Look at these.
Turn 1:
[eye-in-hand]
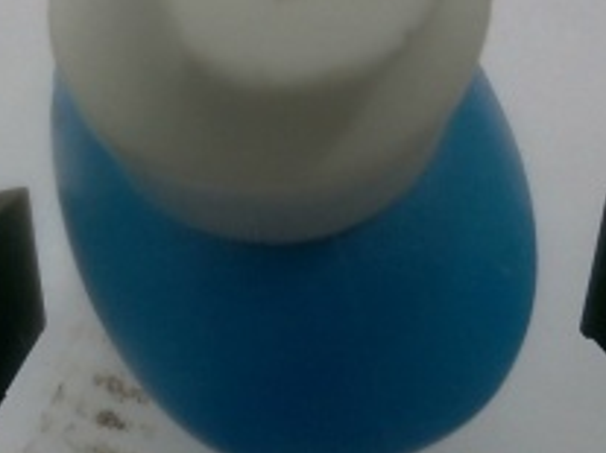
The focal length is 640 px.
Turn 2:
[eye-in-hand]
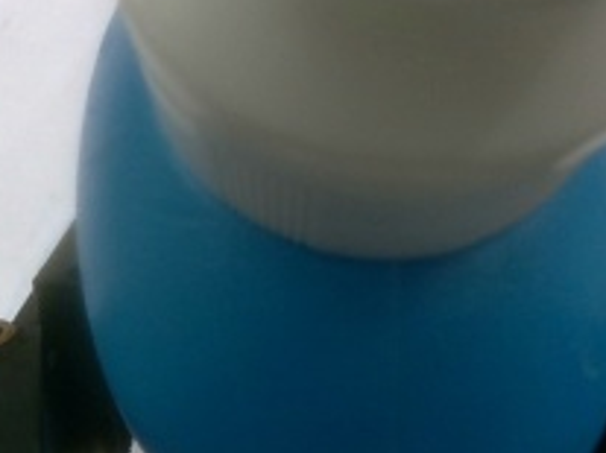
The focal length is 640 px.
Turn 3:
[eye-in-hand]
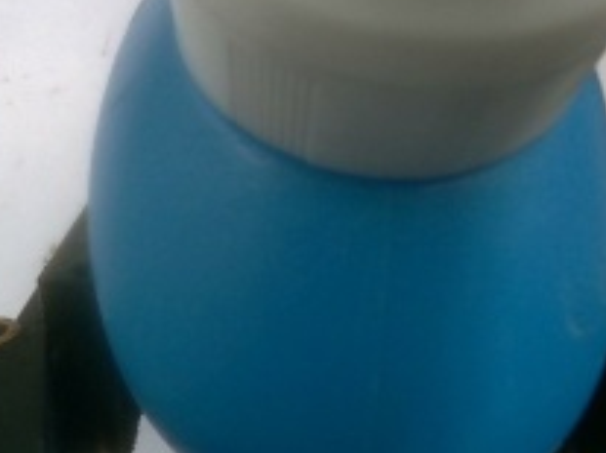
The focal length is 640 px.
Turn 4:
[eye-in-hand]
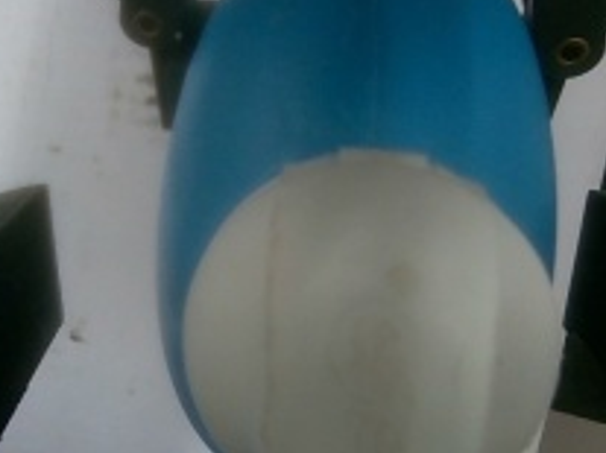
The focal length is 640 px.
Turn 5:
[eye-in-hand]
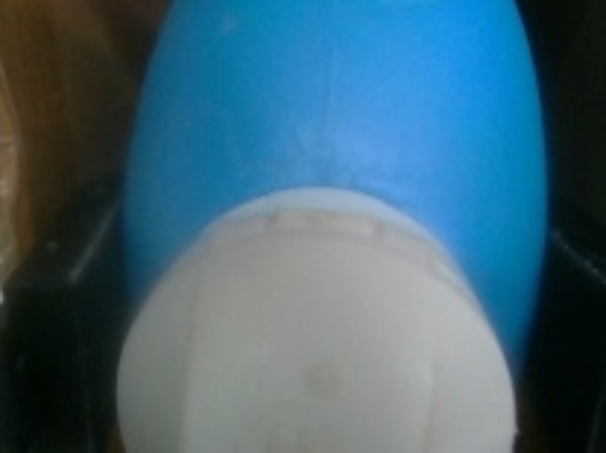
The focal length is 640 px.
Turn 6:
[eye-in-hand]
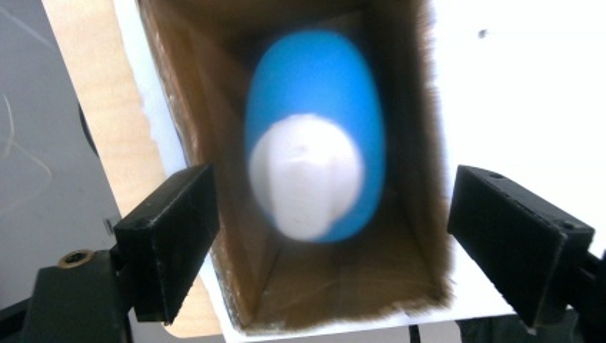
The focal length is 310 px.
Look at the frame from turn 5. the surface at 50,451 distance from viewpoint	76 mm
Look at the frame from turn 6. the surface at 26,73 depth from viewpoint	1064 mm
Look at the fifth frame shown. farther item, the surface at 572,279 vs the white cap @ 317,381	The surface at 572,279
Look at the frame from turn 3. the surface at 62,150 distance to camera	248 mm
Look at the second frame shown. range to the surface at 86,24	268 mm
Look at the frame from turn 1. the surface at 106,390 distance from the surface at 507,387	137 mm
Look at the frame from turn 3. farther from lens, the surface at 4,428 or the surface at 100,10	The surface at 100,10
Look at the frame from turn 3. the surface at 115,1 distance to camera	281 mm
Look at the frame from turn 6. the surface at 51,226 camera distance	1193 mm
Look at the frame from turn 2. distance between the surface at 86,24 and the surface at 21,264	109 mm
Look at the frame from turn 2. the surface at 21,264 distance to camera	233 mm
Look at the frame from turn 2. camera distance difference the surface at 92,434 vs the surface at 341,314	21 mm
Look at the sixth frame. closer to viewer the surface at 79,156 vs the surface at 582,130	The surface at 582,130
